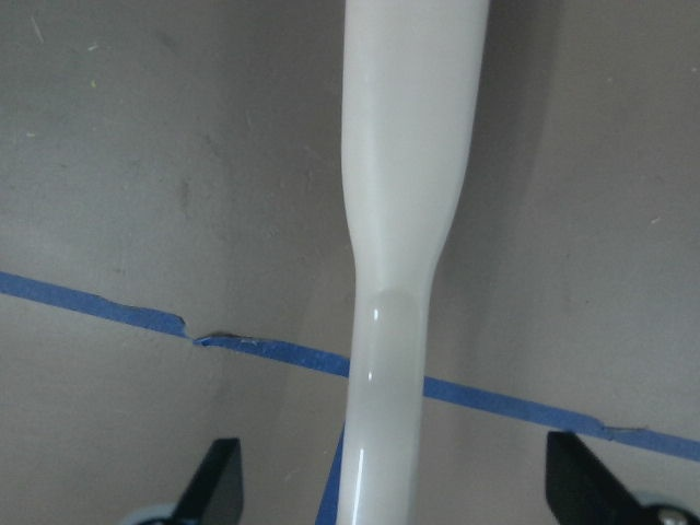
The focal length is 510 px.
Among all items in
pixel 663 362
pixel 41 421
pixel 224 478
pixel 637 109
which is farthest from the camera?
pixel 41 421

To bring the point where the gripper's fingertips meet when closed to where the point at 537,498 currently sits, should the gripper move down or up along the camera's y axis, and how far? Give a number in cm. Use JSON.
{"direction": "down", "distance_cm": 5.3}

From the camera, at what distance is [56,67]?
19.2cm

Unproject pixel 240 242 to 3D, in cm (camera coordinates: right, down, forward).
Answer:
(-4.6, -0.9, 20.9)

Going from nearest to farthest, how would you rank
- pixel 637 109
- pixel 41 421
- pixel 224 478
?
pixel 224 478 < pixel 637 109 < pixel 41 421

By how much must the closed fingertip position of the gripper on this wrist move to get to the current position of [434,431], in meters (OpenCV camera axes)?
(0.026, 0.018, 0.071)

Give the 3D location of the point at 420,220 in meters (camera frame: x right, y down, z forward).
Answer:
(0.020, -0.013, 0.149)

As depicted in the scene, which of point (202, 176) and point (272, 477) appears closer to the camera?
point (202, 176)

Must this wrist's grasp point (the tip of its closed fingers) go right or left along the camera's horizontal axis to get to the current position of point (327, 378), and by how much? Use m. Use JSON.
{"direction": "left", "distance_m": 0.023}

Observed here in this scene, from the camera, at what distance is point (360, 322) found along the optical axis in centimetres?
15.5

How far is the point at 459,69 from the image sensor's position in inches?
5.57

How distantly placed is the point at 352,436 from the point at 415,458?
0.088 feet

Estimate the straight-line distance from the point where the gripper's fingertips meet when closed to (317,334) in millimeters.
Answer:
71

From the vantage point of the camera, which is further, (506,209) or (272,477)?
(272,477)

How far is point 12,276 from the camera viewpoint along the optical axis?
218 mm

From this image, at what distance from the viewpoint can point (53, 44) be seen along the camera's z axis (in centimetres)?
19.0

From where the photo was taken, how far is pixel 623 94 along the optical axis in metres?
0.186

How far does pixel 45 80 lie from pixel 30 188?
0.144ft

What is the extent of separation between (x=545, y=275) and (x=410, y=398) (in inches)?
3.46

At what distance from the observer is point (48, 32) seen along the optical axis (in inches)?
7.43

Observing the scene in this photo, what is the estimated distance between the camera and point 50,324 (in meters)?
0.224

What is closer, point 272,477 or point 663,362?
point 663,362

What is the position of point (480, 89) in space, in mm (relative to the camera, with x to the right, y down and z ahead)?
(48, -65, 187)

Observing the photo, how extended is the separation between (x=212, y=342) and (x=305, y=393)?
0.047 m

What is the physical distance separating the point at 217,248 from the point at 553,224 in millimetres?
137

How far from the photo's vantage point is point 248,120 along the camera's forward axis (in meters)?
0.195

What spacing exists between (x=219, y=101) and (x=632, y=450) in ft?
0.768
